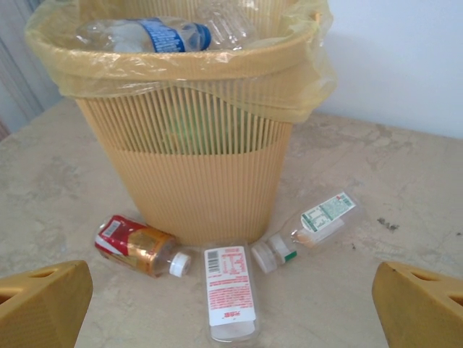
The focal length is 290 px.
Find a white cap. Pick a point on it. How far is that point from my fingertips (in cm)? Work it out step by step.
Where the fingertips would meet: pixel (231, 275), depth ~ 9.4 cm
White cap: pixel (181, 262), depth ~ 37.0 cm
Ahead = object depth - fingertip depth = 37.0 - 9.4 = 27.6 cm
Right of the fingertips ~ -6.4 cm
Down from the fingertips ~ 8.4 cm
Straight-line distance = sqrt(ahead**2 + right**2 + down**2) = sqrt(27.6**2 + (-6.4)**2 + 8.4**2) = 29.6 cm
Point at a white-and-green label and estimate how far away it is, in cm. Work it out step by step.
Pixel: (315, 219)
Edges: (304, 226), (350, 198)
Size in the image = sqrt((350 - 304)**2 + (226 - 198)**2) = 54 px
True size ~ 7.7 cm
Distance from the camera = focal length * true size / size in the image = 290 * 7.7 / 54 = 41.4 cm
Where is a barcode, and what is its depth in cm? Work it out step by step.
Pixel: (213, 255)
Edges: (212, 252), (214, 272)
Size in the image = sqrt((214 - 212)**2 + (272 - 252)**2) = 20 px
True size ~ 2.6 cm
Distance from the camera = focal length * true size / size in the image = 290 * 2.6 / 20 = 37.7 cm
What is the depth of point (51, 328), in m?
0.076
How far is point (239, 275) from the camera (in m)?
0.348
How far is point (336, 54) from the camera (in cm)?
57.4
